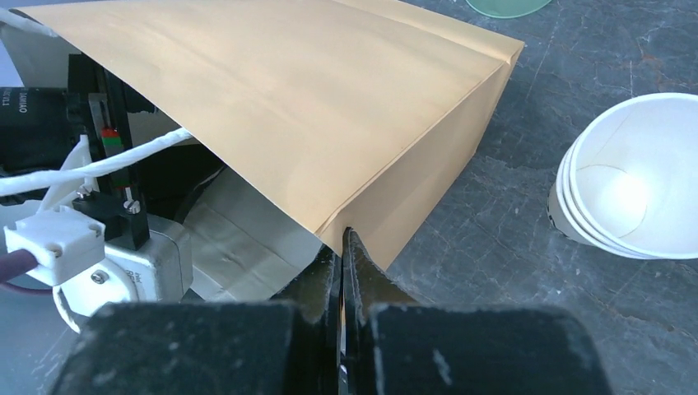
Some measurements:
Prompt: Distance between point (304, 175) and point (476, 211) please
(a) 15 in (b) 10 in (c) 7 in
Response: (b)

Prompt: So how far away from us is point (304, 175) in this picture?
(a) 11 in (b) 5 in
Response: (b)

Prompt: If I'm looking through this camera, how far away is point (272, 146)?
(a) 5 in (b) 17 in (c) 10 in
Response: (a)

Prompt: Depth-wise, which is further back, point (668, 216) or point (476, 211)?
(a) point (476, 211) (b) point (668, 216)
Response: (a)

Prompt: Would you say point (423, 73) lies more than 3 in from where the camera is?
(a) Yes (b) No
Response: (a)

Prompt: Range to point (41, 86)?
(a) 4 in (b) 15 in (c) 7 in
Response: (c)

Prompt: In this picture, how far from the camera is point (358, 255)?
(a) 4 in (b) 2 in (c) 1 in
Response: (a)

